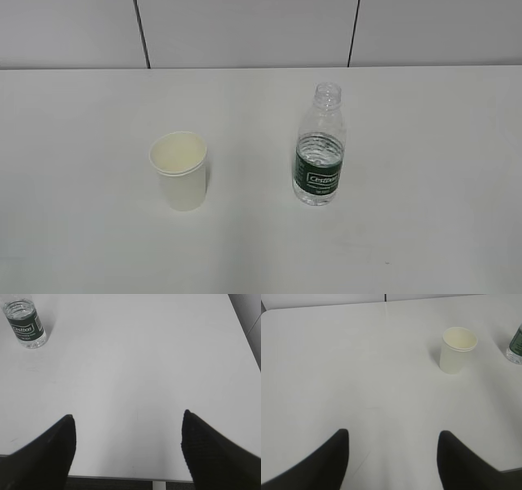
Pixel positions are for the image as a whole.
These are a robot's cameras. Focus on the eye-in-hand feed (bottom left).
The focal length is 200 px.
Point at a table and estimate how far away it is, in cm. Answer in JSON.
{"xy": [134, 367], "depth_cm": 42.9}
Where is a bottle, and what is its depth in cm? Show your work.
Pixel: (25, 323)
Opposite edges: (10, 324), (37, 313)
Span in the image = √((37 - 10)² + (324 - 313)²) = 29 px
Actual span ≈ 5.5 cm
Depth = focal length · actual span / span in the image = 200 · 5.5 / 29 = 37.9 cm
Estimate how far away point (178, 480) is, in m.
0.310
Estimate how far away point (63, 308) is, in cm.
52.2
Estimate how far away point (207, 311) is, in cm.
56.6
